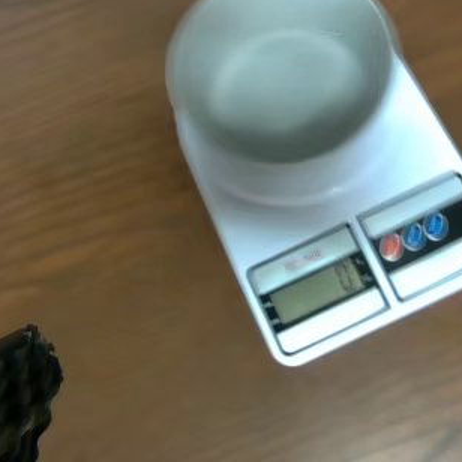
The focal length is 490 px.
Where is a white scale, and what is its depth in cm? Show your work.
Position in the image: (360, 231)
Opposite edges: (224, 246), (452, 141)
Apparent span = √((452 − 224)² + (246 − 141)²) = 251 px
Actual span ≈ 15.1 cm
Depth = focal length × actual span / apparent span = 490 × 15.1 / 251 = 29.5 cm
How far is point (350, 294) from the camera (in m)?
0.282
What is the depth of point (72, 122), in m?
0.352
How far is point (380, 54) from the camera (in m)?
0.262
